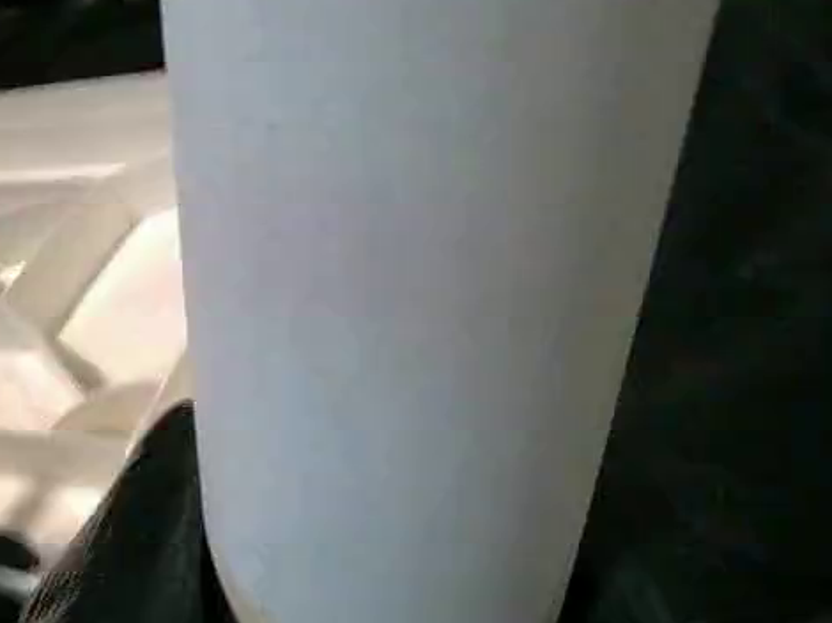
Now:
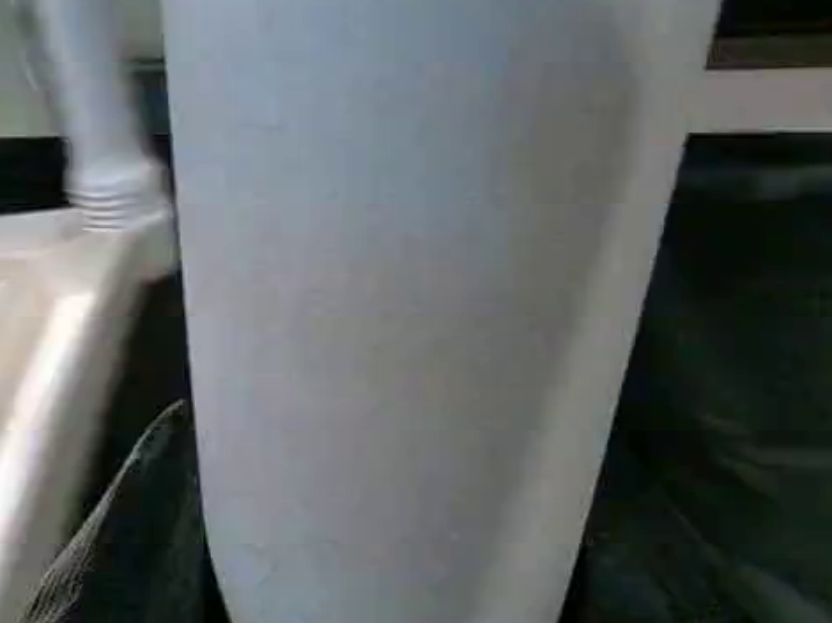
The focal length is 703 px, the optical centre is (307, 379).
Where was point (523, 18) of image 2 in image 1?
out of view
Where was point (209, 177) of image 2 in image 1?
moved
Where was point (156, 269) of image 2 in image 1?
hidden
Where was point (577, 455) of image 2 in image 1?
on the gripper
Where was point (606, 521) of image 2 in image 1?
on the gripper
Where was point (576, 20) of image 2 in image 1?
out of view
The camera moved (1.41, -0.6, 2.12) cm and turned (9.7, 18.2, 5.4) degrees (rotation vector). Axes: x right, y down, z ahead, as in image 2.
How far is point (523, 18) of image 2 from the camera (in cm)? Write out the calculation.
In image 1: out of view, so can't triangulate
Estimated depth: about 4.2 cm
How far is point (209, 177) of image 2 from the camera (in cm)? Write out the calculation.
In image 1: it moved, so can't triangulate
Estimated depth: about 5.3 cm
